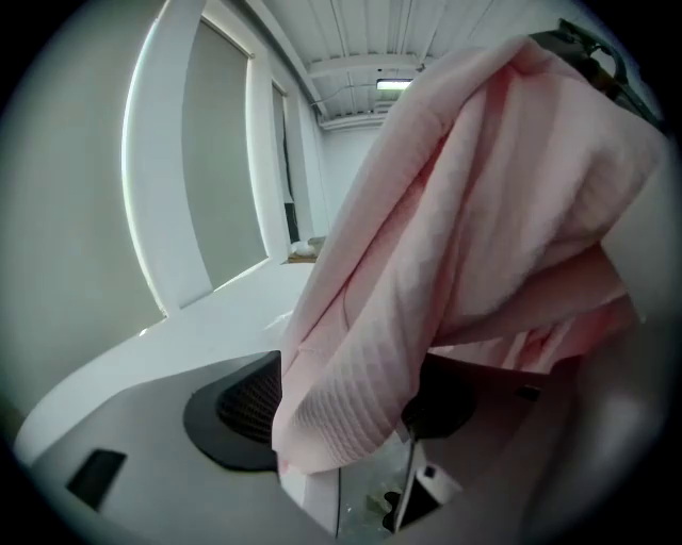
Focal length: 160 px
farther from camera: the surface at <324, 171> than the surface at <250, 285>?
yep
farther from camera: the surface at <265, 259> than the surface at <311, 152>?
nope
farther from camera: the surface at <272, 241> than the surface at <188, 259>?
yep
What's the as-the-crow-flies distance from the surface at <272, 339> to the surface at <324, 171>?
2.93 m
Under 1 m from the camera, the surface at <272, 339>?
yep
